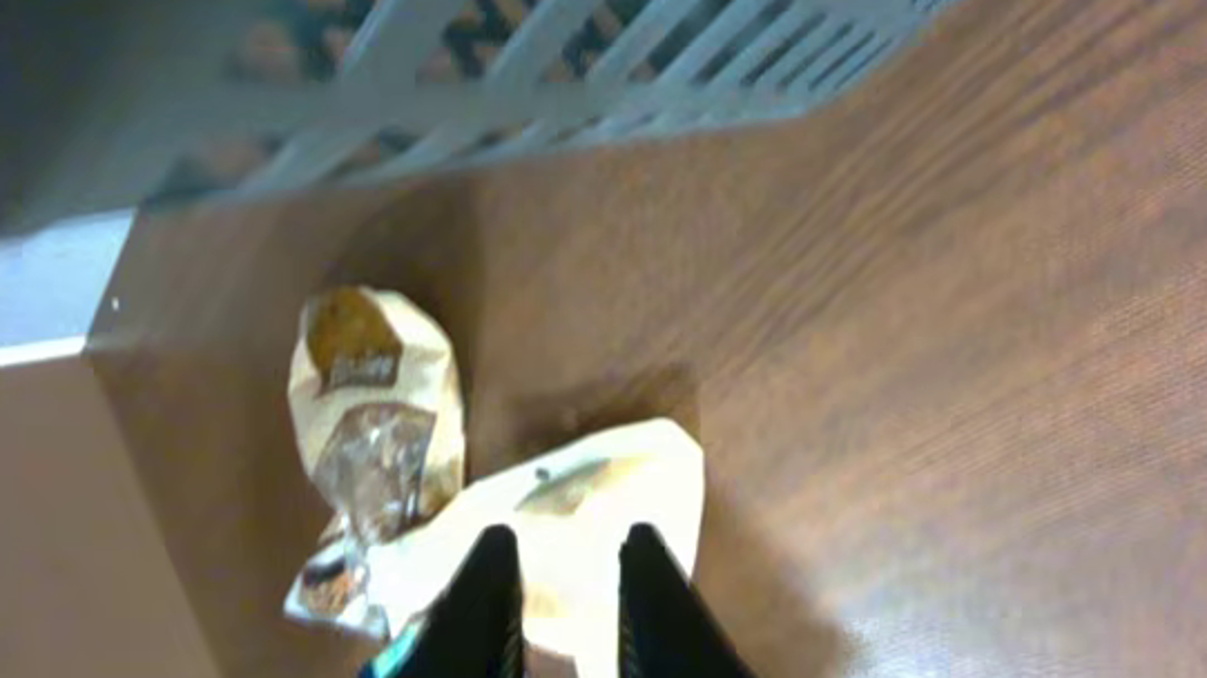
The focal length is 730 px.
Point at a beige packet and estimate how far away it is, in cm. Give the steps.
Position in the image: (373, 391)
Edges: (301, 462), (462, 463)
Size in pixels = sqrt((462 - 301)**2 + (463 - 462)**2) = 161 px
True size ~ 8.7 cm
Distance from the camera = focal length * true size / size in pixels = 730 * 8.7 / 161 = 39.4 cm
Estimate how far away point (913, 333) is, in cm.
26.1
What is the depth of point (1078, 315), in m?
0.23
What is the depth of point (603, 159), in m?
0.33
